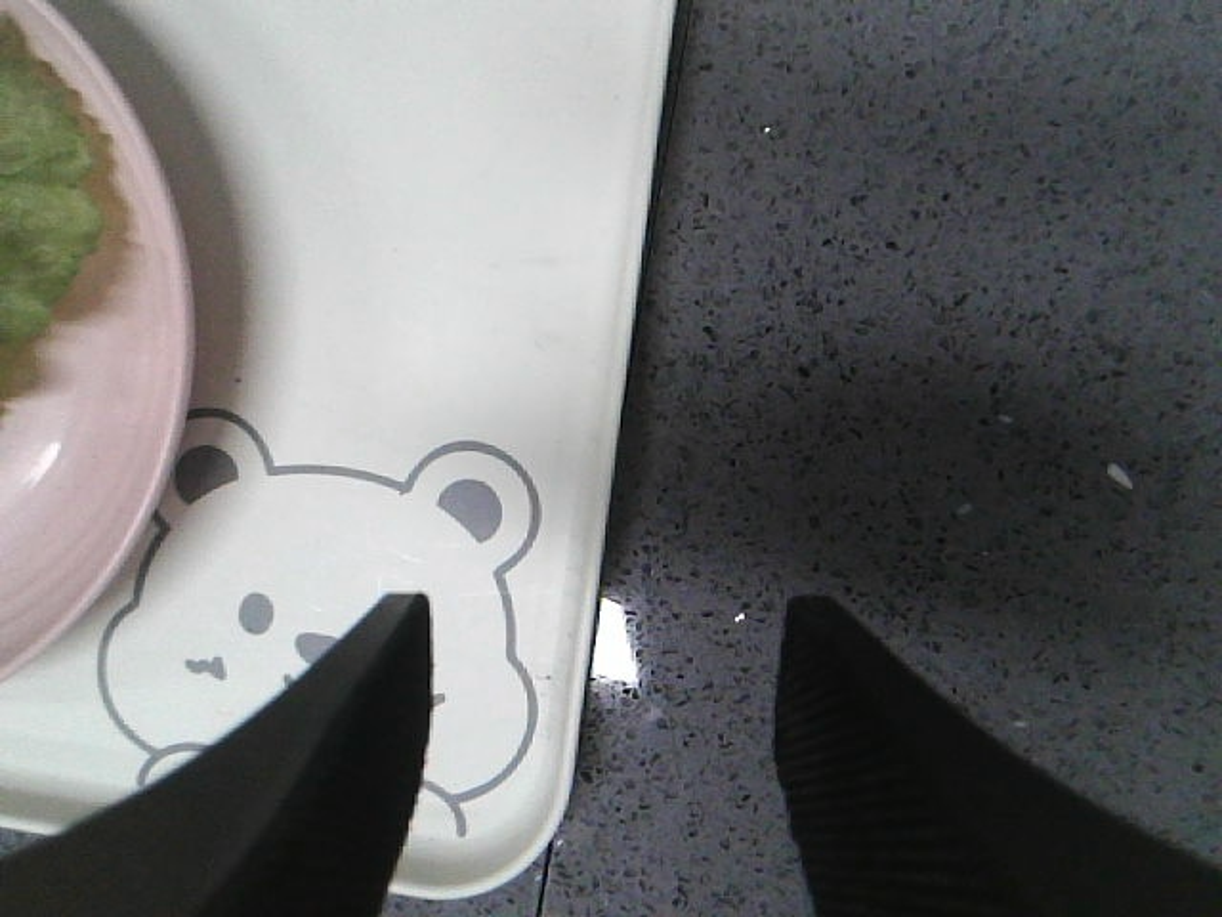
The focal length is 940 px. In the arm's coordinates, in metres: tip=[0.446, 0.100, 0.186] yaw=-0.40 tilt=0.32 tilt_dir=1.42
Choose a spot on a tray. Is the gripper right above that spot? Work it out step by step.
Tray: at (409, 182)
Going straight down, the gripper lands at: (640, 523)
Gap right in the picture ≈ -0.060 m
Gap up in the picture ≈ 0.082 m
Picture right, in the arm's axes = (cos(yaw), sin(yaw)) = (cos(-0.40), sin(-0.40)) = (0.921, -0.389)
Picture up, in the arm's axes = (-sin(yaw), cos(yaw)) = (0.389, 0.921)
Move = gap right · picture right + gap up · picture up = -0.060 · (0.921, -0.389) + 0.082 · (0.389, 0.921) = (-0.023, 0.099) m
New position = tip + move = (0.446, 0.100) + (-0.023, 0.099) = (0.423, 0.199) m
Length of the move = √((-0.023)² + 0.099²) = 0.102 m
Lined up (within 0.02 m)? 0.102 ≥ 0.02, so no
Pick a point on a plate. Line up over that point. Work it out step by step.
Plate: at (90, 425)
Going straight down, the gripper lands at: (640, 523)
Gap right in the picture ≈ -0.141 m
Gap up in the picture ≈ 0.020 m
Picture right, in the arm's axes = (cos(yaw), sin(yaw)) = (cos(-0.40), sin(-0.40)) = (0.921, -0.389)
Picture up, in the arm's axes = (-sin(yaw), cos(yaw)) = (0.389, 0.921)
Move = gap right · picture right + gap up · picture up = -0.141 · (0.921, -0.389) + 0.020 · (0.389, 0.921) = (-0.122, 0.073) m
New position = tip + move = (0.446, 0.100) + (-0.122, 0.073) = (0.324, 0.173) m
Length of the move = √((-0.122)² + 0.073²) = 0.142 m
Lined up before the move (within 0.02 m)? 0.142 ≥ 0.02, so no
